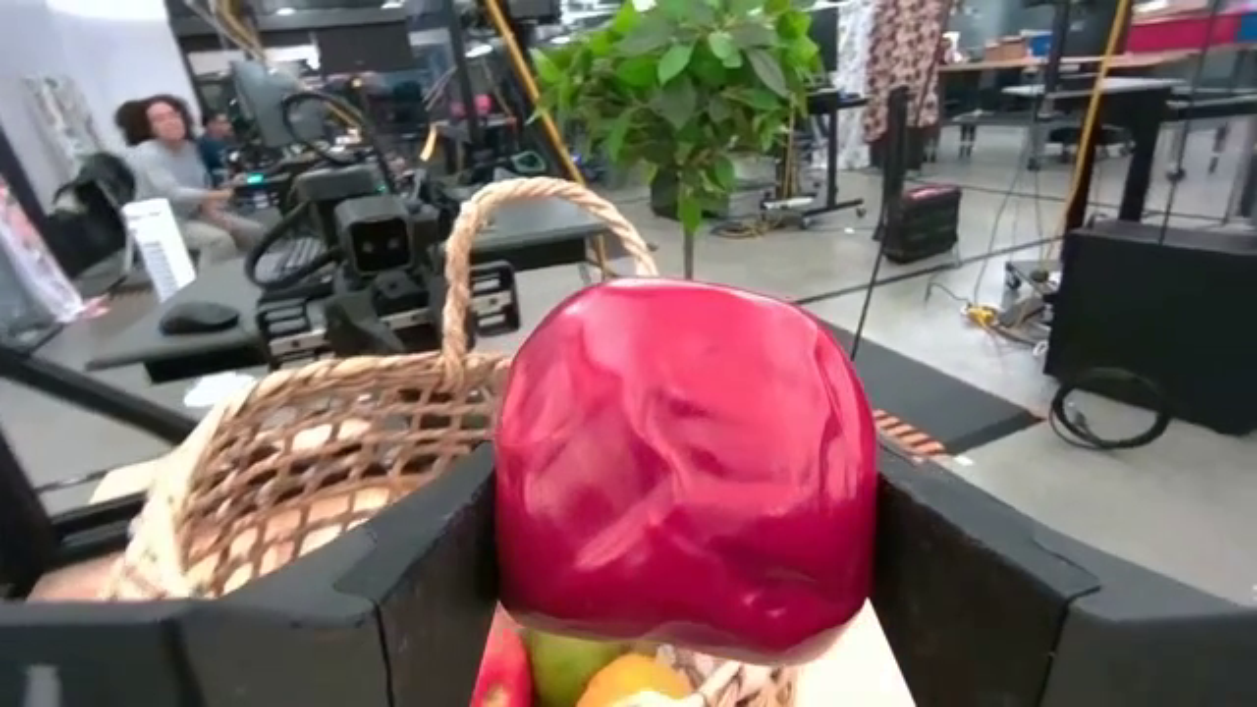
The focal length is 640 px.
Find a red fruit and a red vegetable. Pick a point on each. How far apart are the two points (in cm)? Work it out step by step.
Red fruit: at (499, 666), depth ≈ 34.1 cm
Red vegetable: at (688, 438), depth ≈ 8.4 cm
Difference across the image ≈ 17.3 cm
Depth difference = 34.1 - 8.4 = 25.7 cm
Total distance = √(difference across the image² + depth difference²) = √(17.3² + 25.7²) = 31.0 cm
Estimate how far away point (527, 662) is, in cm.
35.2
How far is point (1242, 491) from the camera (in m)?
1.775
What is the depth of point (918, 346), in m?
2.799
